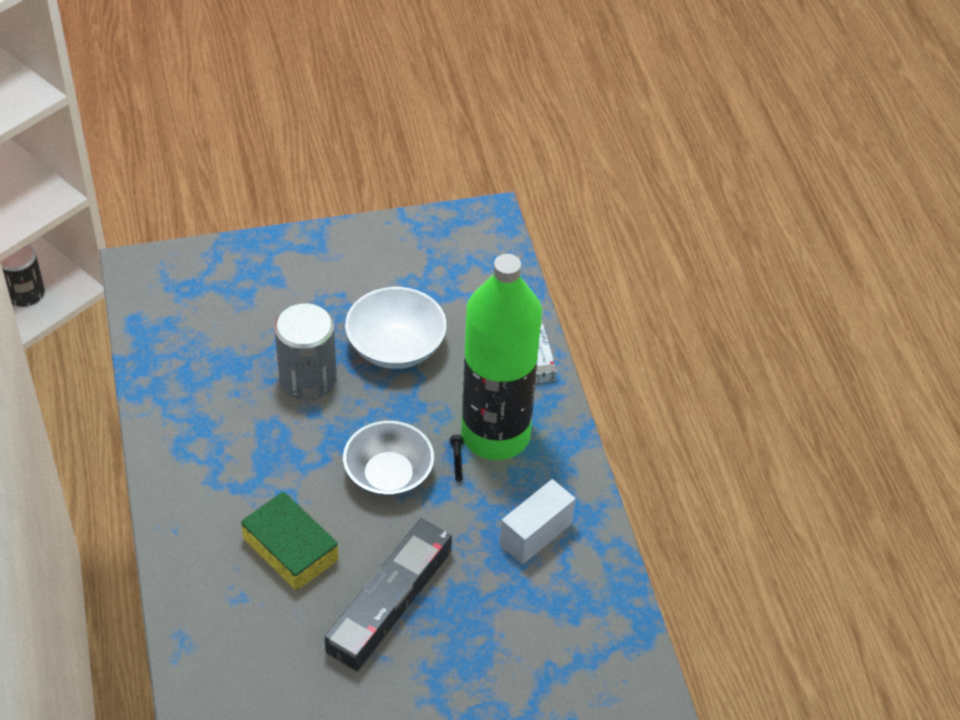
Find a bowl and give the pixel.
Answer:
(395, 327)

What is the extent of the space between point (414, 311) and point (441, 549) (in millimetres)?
388

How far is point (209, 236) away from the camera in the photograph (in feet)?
7.540

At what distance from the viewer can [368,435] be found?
205.5 cm

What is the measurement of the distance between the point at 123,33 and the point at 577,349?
4.385 ft

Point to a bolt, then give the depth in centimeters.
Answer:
(456, 445), 206.4 centimeters

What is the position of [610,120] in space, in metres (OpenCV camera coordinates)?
(0.283, -0.519, 3.580)

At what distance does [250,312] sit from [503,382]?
434mm

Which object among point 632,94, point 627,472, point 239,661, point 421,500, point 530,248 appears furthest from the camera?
point 632,94

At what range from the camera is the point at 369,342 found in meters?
2.177

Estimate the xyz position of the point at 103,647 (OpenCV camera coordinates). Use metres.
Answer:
(-0.617, 0.471, 2.709)

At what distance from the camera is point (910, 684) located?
271.7 centimetres

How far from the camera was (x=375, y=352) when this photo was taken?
216.7 cm

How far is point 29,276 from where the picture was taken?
10.163 ft

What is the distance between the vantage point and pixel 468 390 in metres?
1.995

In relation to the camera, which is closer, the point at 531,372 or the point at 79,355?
the point at 531,372

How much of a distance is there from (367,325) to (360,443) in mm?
201

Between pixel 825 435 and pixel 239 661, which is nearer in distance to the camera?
pixel 239 661

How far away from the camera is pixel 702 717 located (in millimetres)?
2665
